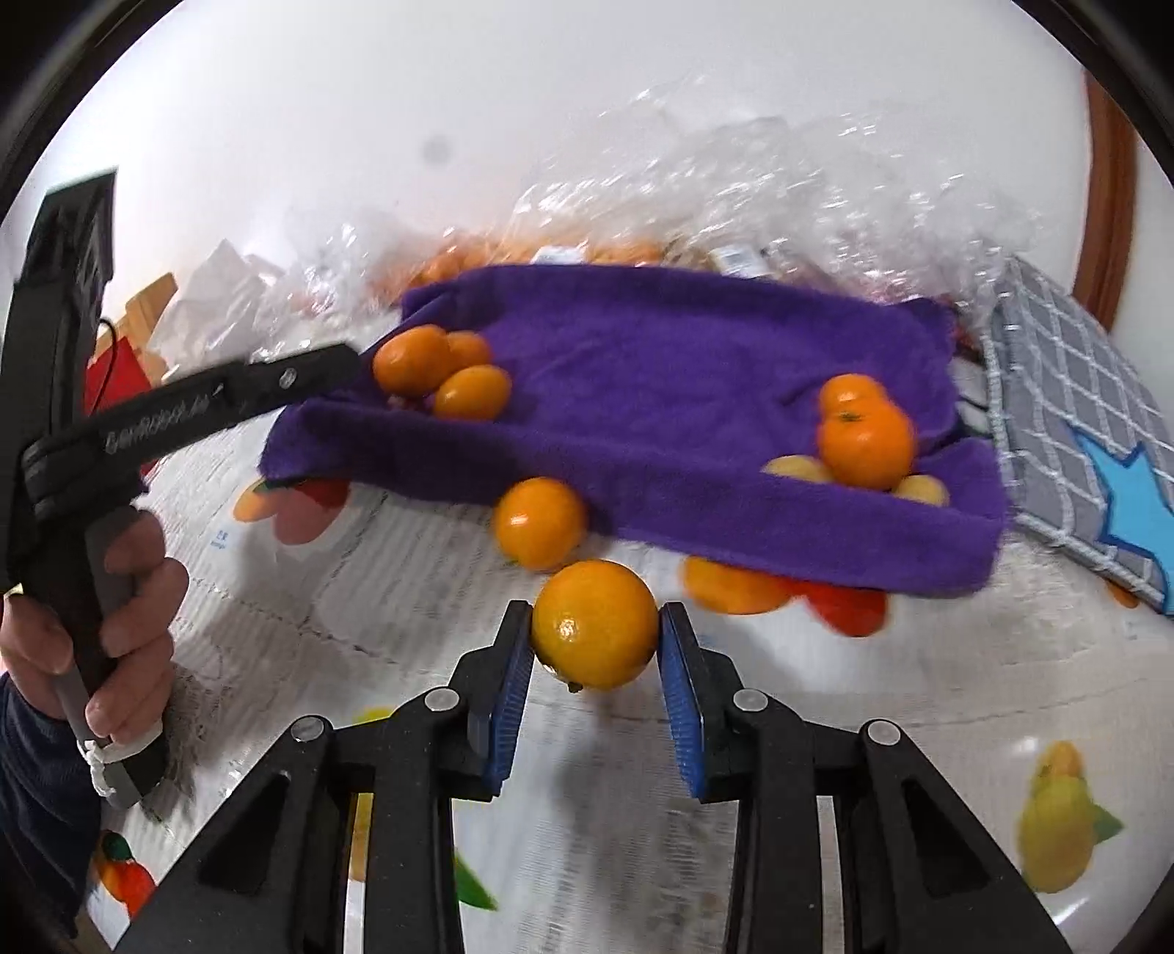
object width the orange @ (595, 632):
3 centimetres.
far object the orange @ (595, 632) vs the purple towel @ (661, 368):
The purple towel.
